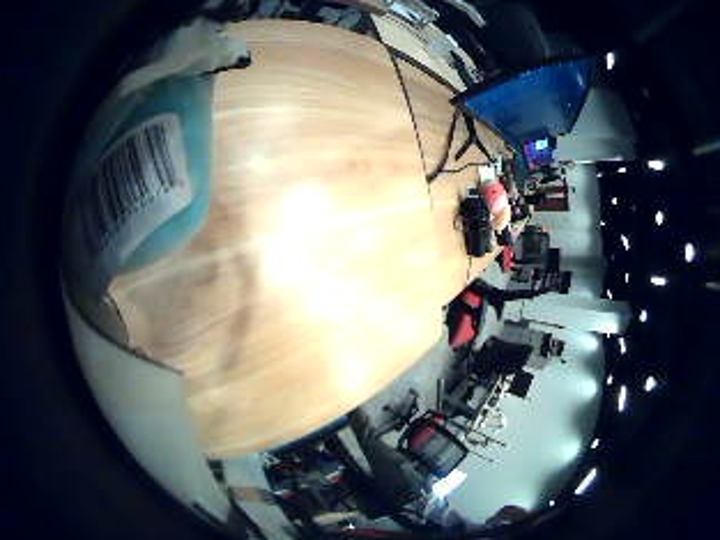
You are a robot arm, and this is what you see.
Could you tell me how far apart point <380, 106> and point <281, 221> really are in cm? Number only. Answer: 26
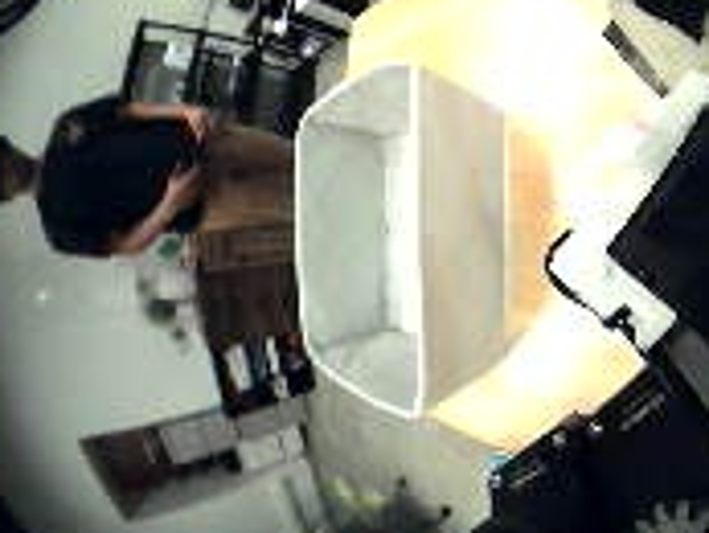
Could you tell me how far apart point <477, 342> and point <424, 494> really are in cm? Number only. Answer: 205
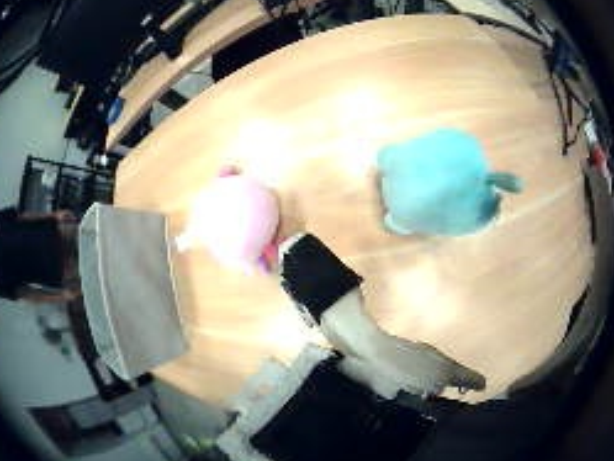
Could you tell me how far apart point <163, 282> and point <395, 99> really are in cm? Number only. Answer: 54
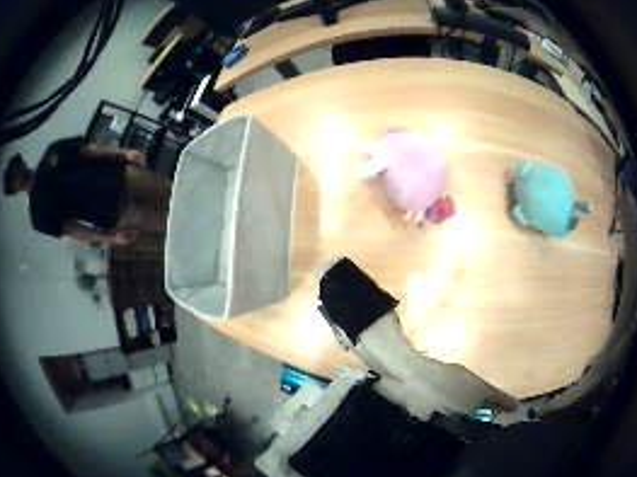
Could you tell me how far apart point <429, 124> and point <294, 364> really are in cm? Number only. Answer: 57
